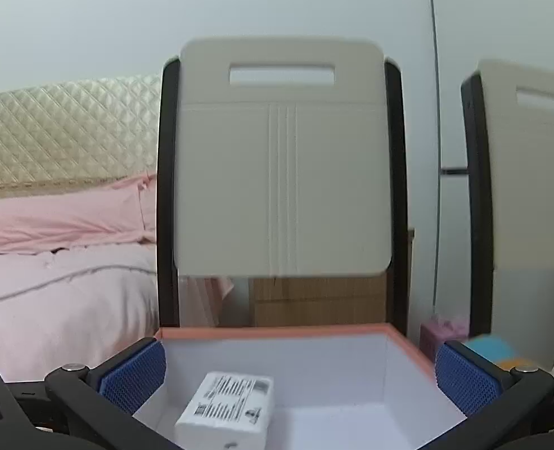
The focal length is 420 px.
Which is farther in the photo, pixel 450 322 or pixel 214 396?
pixel 450 322

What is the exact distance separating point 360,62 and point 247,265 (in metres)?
0.329

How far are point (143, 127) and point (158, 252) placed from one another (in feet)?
2.751

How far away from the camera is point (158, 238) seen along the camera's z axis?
0.551 m

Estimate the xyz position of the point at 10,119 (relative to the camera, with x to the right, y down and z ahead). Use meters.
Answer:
(-0.921, -0.370, 1.212)

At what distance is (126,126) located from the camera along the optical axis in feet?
4.129

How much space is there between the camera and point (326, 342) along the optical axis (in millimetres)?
523

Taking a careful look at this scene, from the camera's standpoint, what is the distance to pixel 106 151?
124.8cm

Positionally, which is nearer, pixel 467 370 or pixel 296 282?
pixel 467 370

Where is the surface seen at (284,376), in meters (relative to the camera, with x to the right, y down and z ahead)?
(0.009, 0.196, 0.524)

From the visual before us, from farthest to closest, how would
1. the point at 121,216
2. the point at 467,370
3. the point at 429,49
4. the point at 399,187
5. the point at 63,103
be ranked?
the point at 429,49 → the point at 63,103 → the point at 121,216 → the point at 399,187 → the point at 467,370

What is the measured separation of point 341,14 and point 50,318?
1.396 m

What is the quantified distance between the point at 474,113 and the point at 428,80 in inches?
37.94

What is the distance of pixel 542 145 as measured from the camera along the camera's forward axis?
57.5 centimetres

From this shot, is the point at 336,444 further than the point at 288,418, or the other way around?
the point at 288,418

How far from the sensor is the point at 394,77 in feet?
1.857

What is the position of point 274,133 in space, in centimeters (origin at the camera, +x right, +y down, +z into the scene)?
(-0.4, -12.4, 56.3)

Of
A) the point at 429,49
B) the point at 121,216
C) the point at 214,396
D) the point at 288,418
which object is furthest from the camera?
the point at 429,49

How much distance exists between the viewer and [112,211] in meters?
0.934

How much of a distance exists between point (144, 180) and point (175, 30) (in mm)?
583

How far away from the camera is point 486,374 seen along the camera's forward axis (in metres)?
0.099

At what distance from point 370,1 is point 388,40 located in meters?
0.168

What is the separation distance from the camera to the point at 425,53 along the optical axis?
55.58 inches
